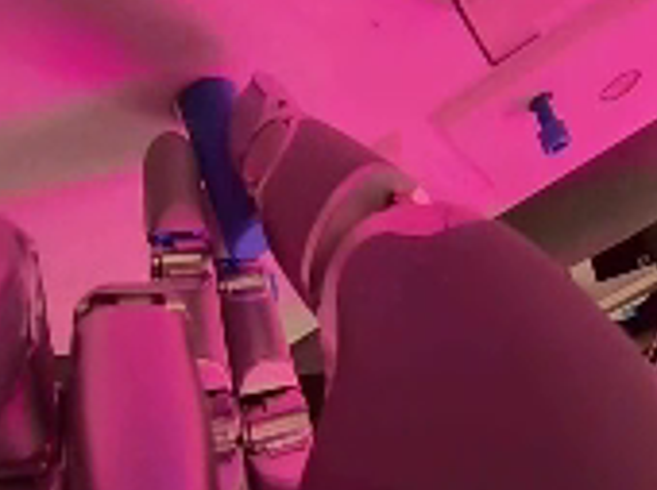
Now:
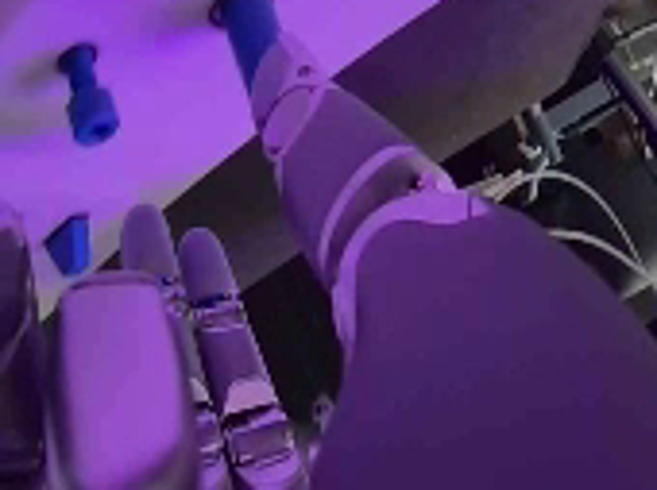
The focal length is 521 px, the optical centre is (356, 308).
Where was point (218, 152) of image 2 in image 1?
[530, 191]
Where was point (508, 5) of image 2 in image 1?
out of view
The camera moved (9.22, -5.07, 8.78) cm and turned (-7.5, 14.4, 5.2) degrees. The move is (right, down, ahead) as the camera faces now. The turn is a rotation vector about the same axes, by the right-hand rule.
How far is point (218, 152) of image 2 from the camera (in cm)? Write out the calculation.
Match in image 1: (530, 191)
Lens distortion: too large to triangulate
Estimated depth ≈ 25.3 cm
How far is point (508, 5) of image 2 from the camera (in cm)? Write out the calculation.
Match in image 1: out of view, so can't triangulate
Estimated depth ≈ 28.2 cm
